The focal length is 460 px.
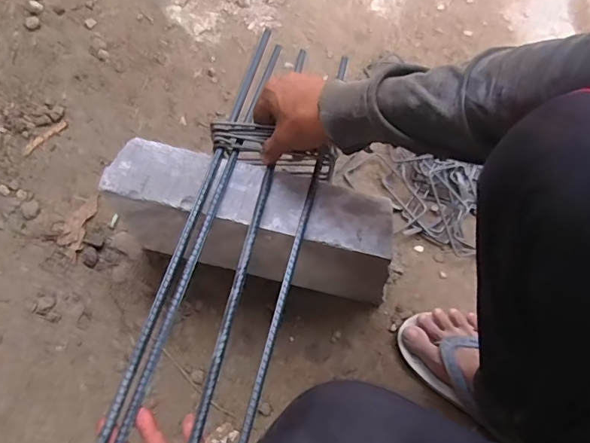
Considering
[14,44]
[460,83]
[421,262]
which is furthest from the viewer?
[14,44]

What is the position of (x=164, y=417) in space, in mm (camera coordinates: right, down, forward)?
(-172, 259, 608)

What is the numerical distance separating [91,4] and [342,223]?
0.812 meters

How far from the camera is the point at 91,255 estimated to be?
721 millimetres

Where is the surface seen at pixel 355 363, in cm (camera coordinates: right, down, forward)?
(8.6, 20.0, 64.4)

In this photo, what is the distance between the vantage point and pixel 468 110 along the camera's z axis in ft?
1.229

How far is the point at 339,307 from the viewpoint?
681 mm

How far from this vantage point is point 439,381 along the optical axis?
618 millimetres

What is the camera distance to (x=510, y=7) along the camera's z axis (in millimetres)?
1066

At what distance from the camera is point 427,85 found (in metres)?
0.389

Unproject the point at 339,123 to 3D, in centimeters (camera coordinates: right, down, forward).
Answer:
(4.1, -9.0, 43.1)

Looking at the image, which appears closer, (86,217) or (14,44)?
(86,217)

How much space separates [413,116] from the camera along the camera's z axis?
40.2 cm

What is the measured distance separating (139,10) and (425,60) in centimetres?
60.8

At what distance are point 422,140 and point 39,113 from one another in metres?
0.733

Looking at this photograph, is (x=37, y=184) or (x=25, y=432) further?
(x=37, y=184)

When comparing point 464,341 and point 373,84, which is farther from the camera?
point 464,341

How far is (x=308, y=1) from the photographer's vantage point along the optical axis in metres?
1.041

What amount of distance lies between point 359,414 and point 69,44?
97.1cm

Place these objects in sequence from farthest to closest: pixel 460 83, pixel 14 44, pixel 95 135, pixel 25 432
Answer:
pixel 14 44 → pixel 95 135 → pixel 25 432 → pixel 460 83

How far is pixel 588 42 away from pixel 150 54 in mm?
813

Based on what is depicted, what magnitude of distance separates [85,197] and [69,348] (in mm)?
251

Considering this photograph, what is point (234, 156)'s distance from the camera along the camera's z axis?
1.776 feet
